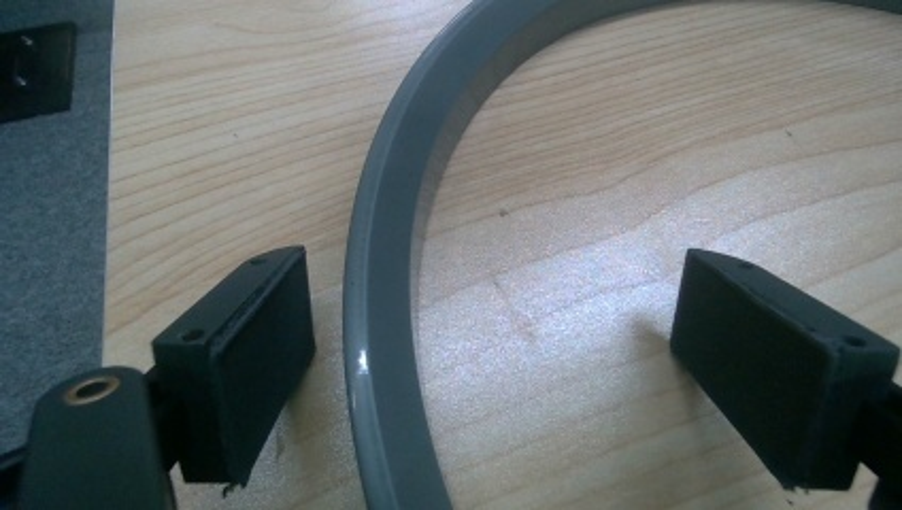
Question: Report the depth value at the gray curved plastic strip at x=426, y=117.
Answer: 10.7 cm

